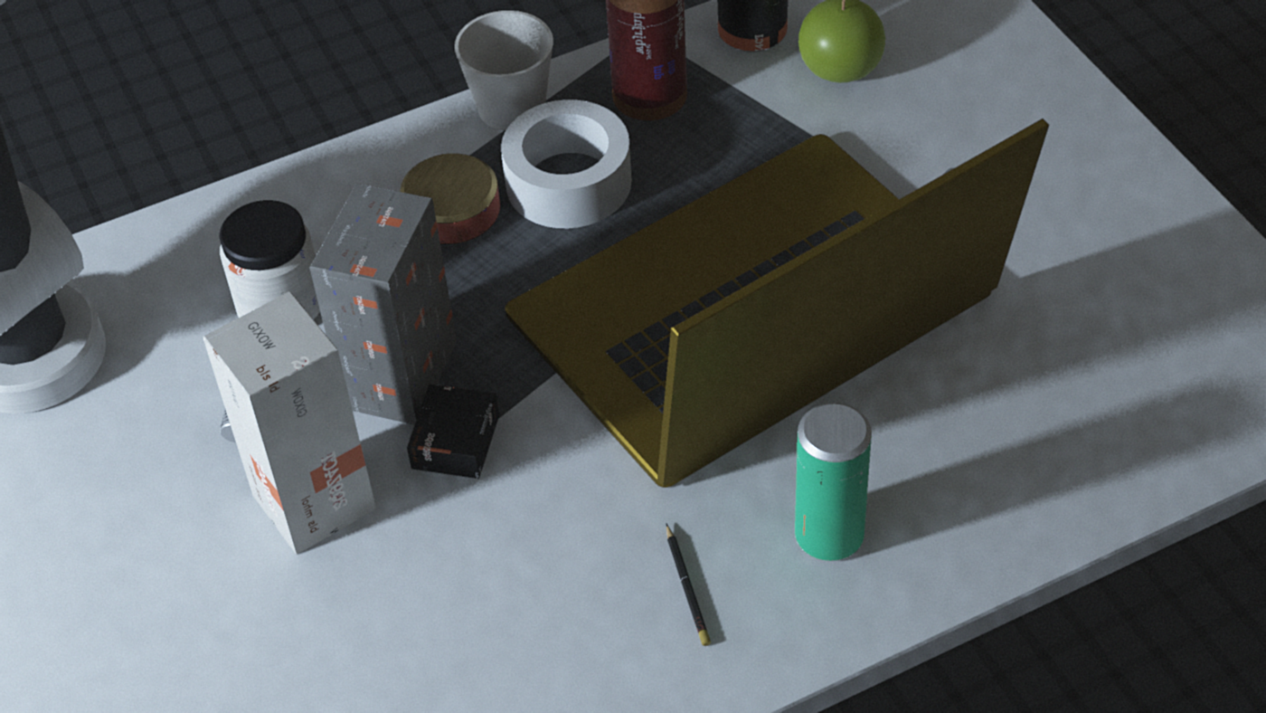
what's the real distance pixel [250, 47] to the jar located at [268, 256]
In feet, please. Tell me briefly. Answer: ~4.6 ft
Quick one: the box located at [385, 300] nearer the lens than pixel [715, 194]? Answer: yes
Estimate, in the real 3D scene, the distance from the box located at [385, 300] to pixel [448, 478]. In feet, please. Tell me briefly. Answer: 0.5 ft
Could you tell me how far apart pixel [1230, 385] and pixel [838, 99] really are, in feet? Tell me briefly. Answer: Straight line: 1.5 ft.
